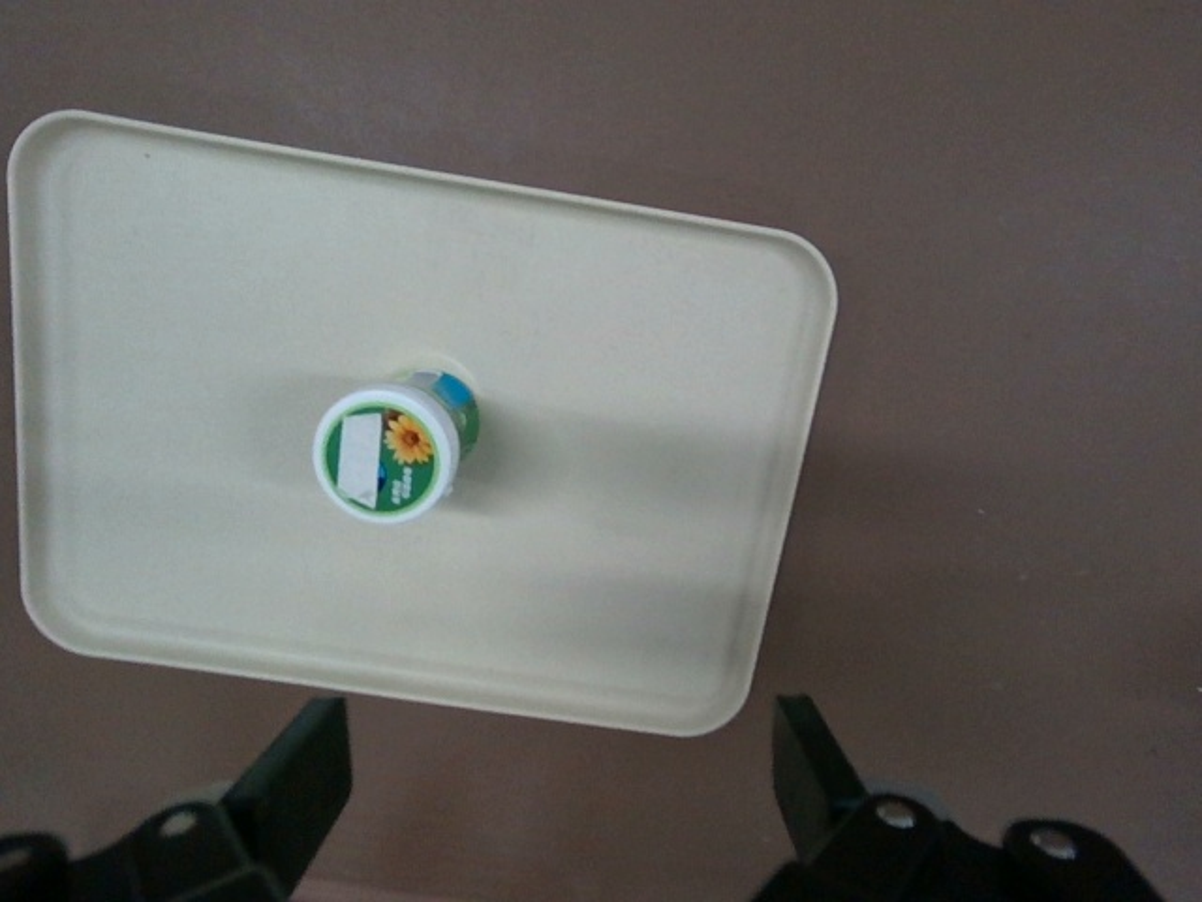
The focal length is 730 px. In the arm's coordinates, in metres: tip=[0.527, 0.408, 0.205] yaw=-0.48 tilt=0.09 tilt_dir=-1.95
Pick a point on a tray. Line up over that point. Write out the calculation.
Tray: at (620, 339)
Going straight down, the gripper lands at: (588, 466)
Offset right in the picture ≈ 0.018 m
Offset up in the picture ≈ 0.063 m
Picture right, in the arm's axes = (cos(yaw), sin(yaw)) = (cos(-0.48), sin(-0.48)) = (0.887, -0.462)
Picture up, in the arm's axes = (-sin(yaw), cos(yaw)) = (0.462, 0.887)
Move = offset right × picture right + offset up × picture up = 0.018 × (0.887, -0.462) + 0.063 × (0.462, 0.887) = (0.045, 0.048) m
Target = tip + move = (0.527, 0.408) + (0.045, 0.048) = (0.572, 0.456) m
Distance to move = √(0.045² + 0.048²) = 0.066 m
Lined up to begin with (within 0.02 m)? 0.066 ≥ 0.02, so no
